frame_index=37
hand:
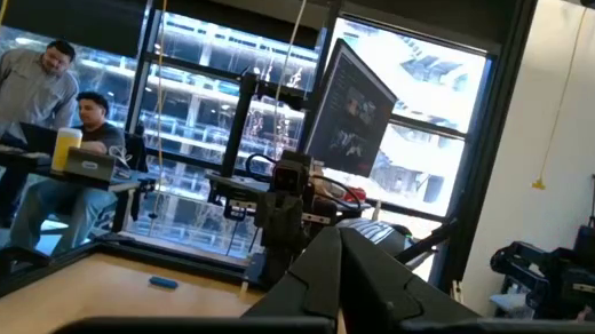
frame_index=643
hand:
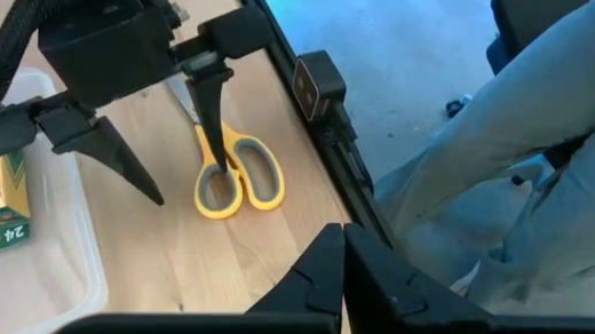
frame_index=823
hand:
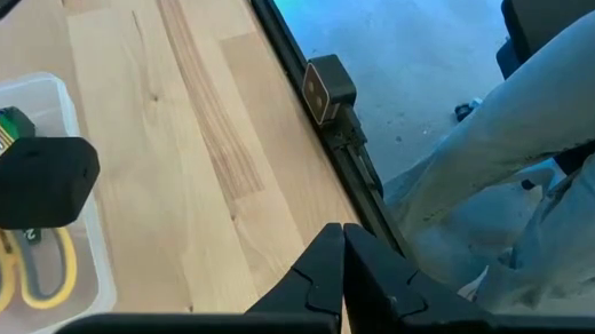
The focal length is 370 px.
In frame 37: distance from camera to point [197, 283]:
0.7 metres
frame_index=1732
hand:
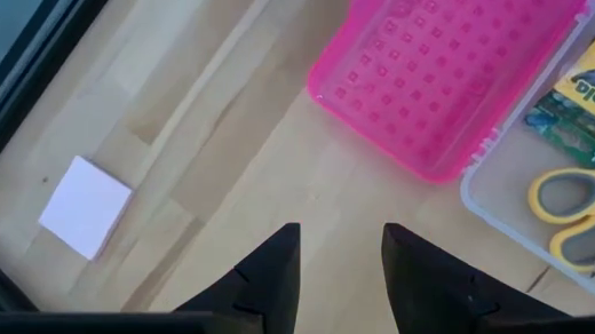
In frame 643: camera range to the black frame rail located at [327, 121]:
0.3 metres
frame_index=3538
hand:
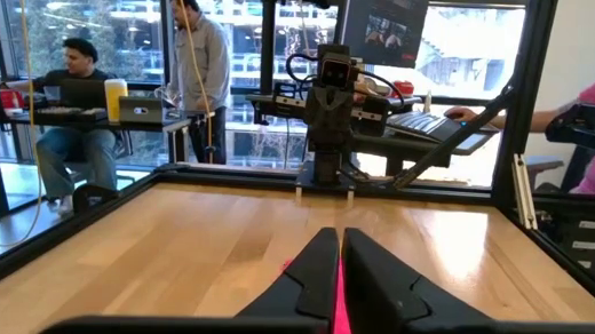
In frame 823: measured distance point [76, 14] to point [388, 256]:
0.5 metres
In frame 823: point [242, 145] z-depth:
0.3 metres
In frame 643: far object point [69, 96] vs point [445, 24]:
Point [445, 24]
